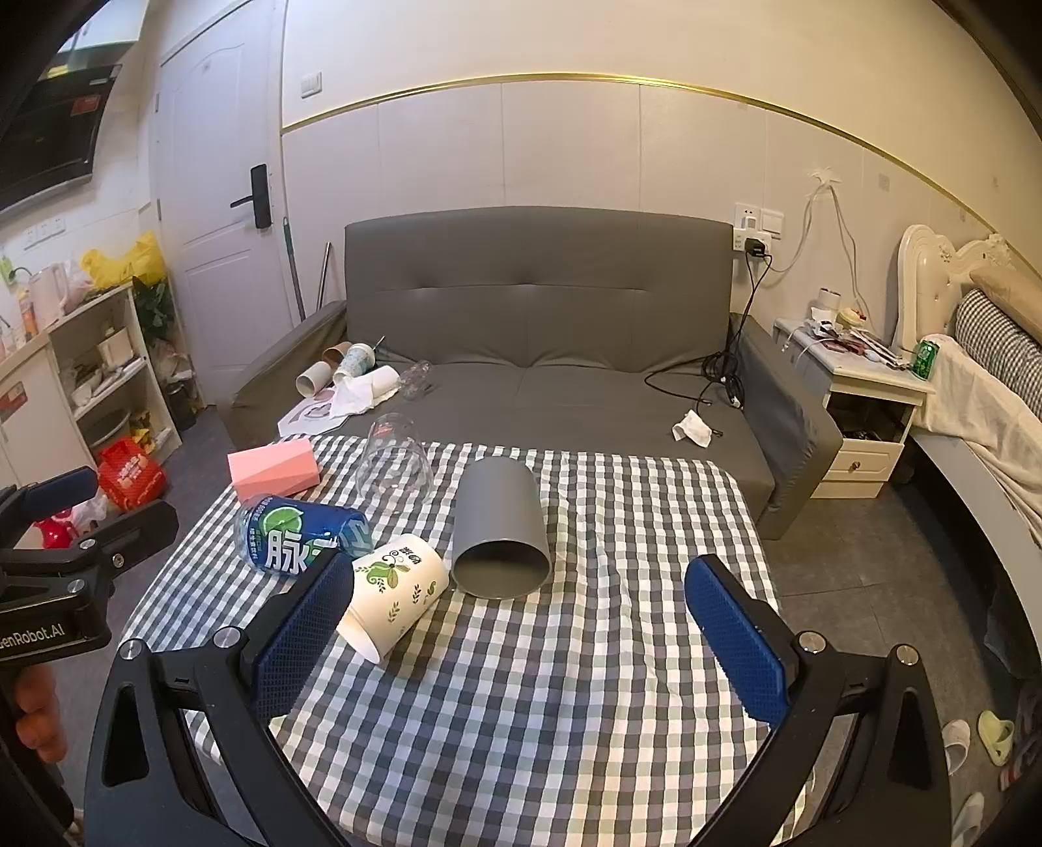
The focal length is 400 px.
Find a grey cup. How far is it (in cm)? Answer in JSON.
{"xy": [500, 526], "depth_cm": 26.3}
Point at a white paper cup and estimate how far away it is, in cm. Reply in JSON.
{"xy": [393, 595], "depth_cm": 23.2}
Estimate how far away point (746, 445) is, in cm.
78.0
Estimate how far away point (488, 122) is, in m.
0.889
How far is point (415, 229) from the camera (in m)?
1.018
